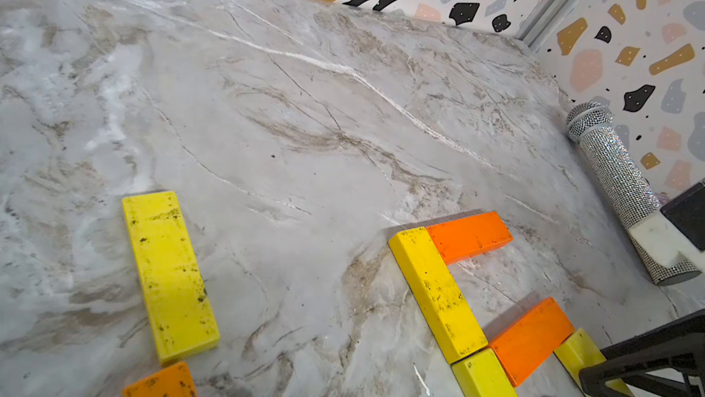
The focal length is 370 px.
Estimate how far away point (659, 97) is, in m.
0.53
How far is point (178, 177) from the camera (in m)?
0.24
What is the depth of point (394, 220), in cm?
29.8
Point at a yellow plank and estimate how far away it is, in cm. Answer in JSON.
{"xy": [182, 319], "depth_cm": 18.6}
